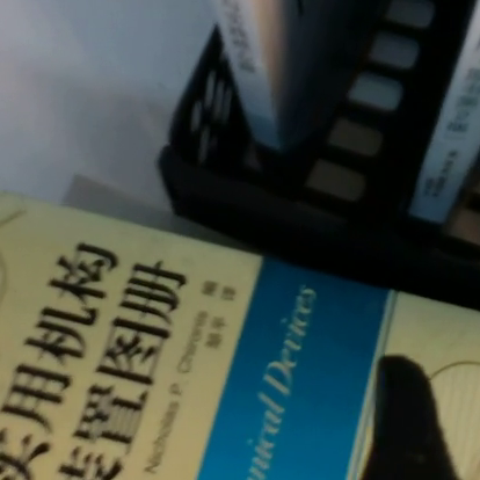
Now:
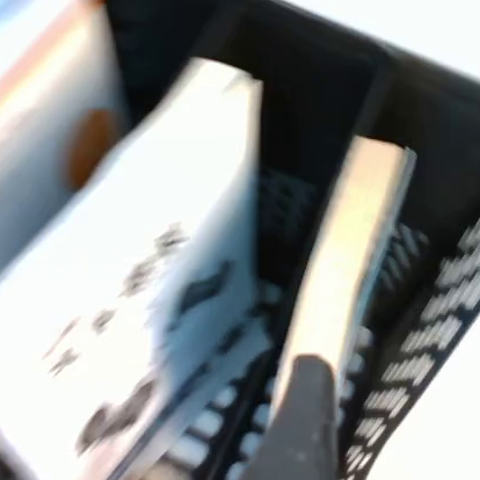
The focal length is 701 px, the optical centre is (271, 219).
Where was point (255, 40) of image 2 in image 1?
out of view
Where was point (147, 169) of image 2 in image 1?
out of view
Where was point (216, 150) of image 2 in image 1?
out of view
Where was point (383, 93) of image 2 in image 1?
out of view
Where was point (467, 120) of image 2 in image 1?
out of view
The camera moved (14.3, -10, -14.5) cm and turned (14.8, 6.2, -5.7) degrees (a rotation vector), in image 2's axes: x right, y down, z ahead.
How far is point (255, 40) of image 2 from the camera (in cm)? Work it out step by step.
In image 1: out of view, so can't triangulate
Estimated depth: about 36.0 cm
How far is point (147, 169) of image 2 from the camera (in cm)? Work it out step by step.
In image 1: out of view, so can't triangulate
Estimated depth: about 29.8 cm
